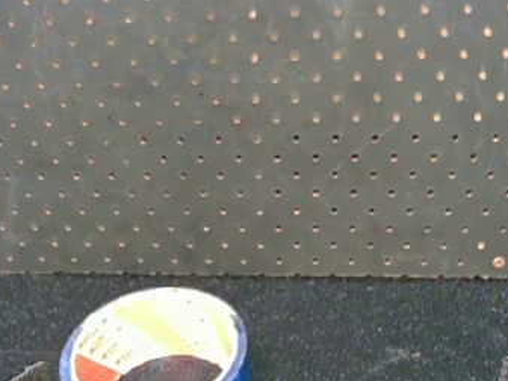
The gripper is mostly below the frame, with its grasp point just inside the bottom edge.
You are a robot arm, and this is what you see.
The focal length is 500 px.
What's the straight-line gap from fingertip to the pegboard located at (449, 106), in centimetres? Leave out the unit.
26.2

